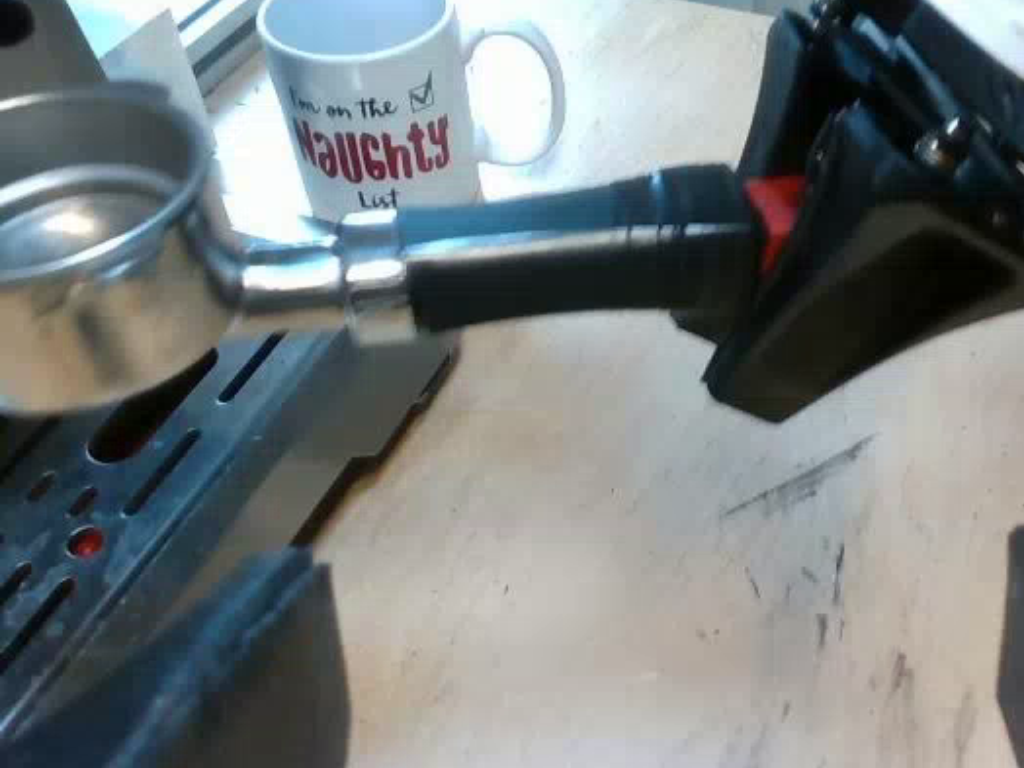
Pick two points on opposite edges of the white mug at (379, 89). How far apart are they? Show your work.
Real span ≈ 11.5 cm
Endpoints: (286, 116), (547, 41)
Apparent span = √((547 - 286)² + (116 - 41)²) = 272 px
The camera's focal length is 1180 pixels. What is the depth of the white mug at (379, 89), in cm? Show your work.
Depth = focal length × real span / apparent span = 1180 × 11.5 / 272 = 49.9 cm
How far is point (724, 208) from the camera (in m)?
0.237
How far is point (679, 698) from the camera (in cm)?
37.8
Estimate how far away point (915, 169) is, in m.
0.208
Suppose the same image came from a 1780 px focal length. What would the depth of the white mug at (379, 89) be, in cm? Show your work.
Depth = focal length × real span / apparent span = 1780 × 11.5 / 272 = 75.3 cm
